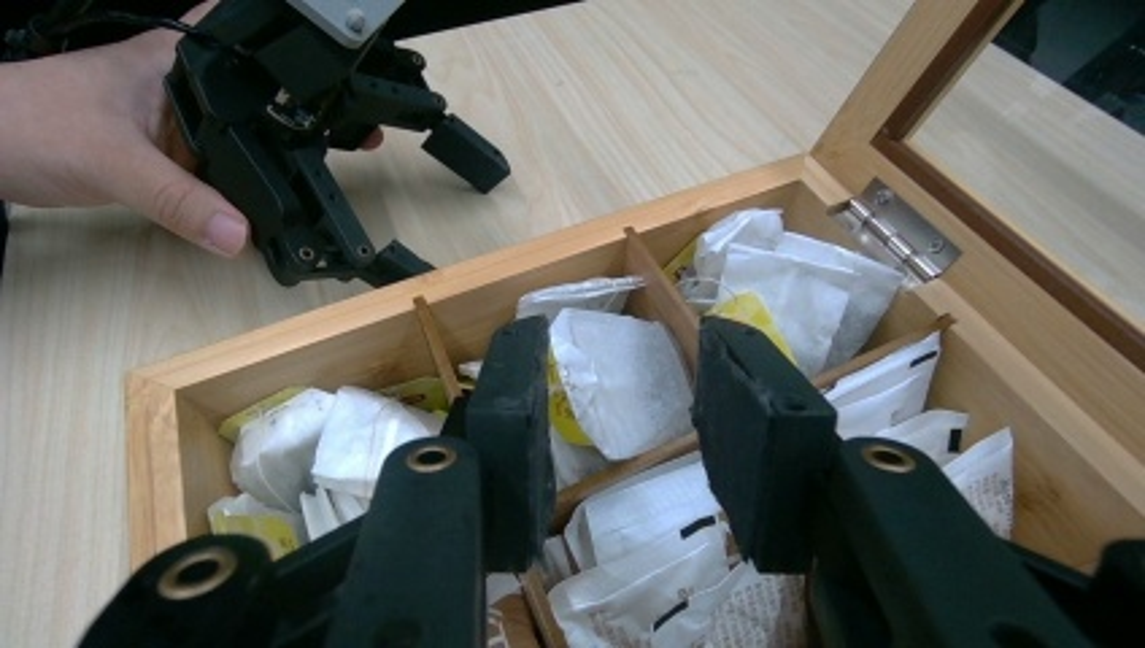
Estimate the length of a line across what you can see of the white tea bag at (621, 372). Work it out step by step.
True size ≈ 3.7 cm
Endpoints: (598, 313), (651, 446)
Apparent size = √((651 - 598)² + (446 - 313)²) = 143 px
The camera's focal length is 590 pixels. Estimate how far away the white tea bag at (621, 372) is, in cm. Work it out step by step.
Depth = focal length × true size / apparent size = 590 × 3.7 / 143 = 15.3 cm
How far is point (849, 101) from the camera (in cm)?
20.1
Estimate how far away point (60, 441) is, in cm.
22.1
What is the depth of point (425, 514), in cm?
6.0
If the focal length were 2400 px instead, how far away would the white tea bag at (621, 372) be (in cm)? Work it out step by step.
Depth = focal length × true size / apparent size = 2400 × 3.7 / 143 = 62.1 cm
